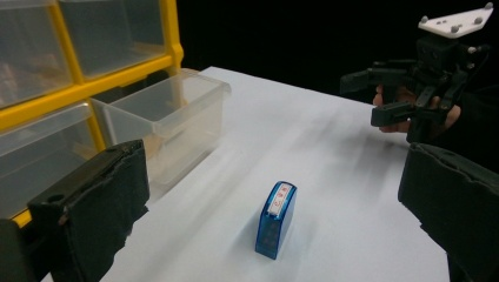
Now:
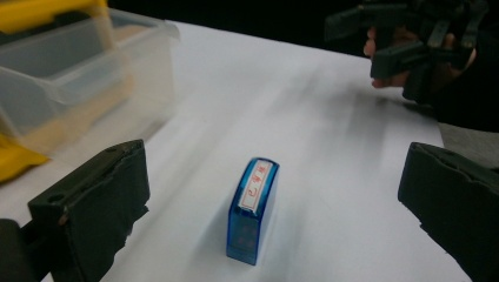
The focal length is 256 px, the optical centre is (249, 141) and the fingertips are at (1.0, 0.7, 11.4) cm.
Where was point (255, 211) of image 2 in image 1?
[278, 215]
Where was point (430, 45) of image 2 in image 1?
[416, 105]
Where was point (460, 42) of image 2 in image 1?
[439, 104]
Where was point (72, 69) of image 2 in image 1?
[167, 115]
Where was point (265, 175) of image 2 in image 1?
[286, 193]
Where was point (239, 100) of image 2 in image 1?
[269, 137]
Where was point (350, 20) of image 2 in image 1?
[361, 79]
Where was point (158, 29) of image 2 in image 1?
[216, 86]
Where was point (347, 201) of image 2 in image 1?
[350, 222]
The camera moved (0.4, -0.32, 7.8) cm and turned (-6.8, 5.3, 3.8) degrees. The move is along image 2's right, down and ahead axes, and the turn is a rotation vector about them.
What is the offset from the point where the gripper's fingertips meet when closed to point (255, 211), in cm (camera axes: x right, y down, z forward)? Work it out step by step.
Same point in image 1: (278, 215)
Lens distortion: small
Corrected for the turn = (278, 215) rotated by (6.8, -5.3, -3.8) degrees = (257, 181)
Shift in y = 181 - 211 = -30 px
Pixels from centre = 181 - 141 = 40 px
Depth = (focal length × move down - pixels from centre × move ahead) / shift = (256 × (-0.32) - 40 × 7.8) / (-30) = (-81.92 - 312) / (-30) = -393.92 / (-30) = 13.1 cm
Right of the camera = (x - centre x) × depth / focal length = (255 - 249) × 13.1 / 256 = 0.3 cm
Down from the camera = (y - centre y) × depth / focal length = (211 - 141) × 13.1 / 256 = 3.6 cm
From the fingertips = (right, down, depth) - fingertips = (0.3, 3.6, 13.1) - (1.0, 0.7, 11.4) = (-0.7, 2.9, 1.7) cm
Between the fingers? no
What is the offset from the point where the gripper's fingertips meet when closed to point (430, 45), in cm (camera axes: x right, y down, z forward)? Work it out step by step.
Same point in image 1: (416, 105)
Lens distortion: small
Corrected for the turn = (416, 105) rotated by (6.8, -5.3, -3.8) degrees = (384, 66)
Shift in x = 384 - 430 = -46 px
Pixels from centre = 384 - 249 = 135 px
Depth = (focal length × move right - pixels from centre × move ahead) / shift = (256 × 0.4 - 135 × 7.8) / (-46) = (102.4 - 1053) / (-46) = -950.6 / (-46) = 20.7 cm
Right of the camera ≈ 14.8 cm
Down from the camera ≈ -7.8 cm
From the fingertips = (right, down, depth) - fingertips = (14.8, -7.8, 20.7) - (1.0, 0.7, 11.4) = (13.8, -8.5, 9.3) cm
Between the fingers? no
